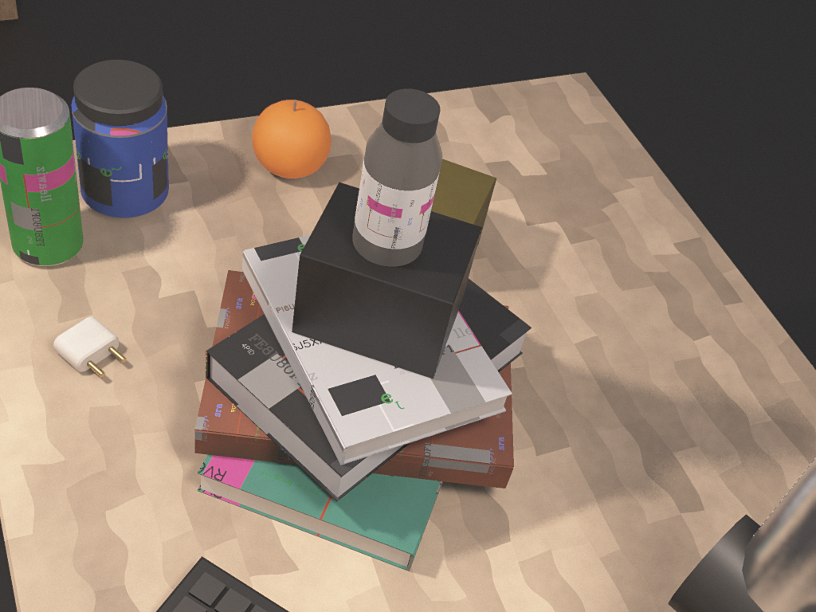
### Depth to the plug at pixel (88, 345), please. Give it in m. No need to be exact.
~0.76 m

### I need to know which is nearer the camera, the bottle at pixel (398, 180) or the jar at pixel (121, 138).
The bottle

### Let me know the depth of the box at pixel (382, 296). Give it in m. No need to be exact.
~0.64 m

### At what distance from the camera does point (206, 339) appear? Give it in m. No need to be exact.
~0.80 m

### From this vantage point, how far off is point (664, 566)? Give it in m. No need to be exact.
~0.73 m

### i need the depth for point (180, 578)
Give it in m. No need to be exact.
~0.67 m

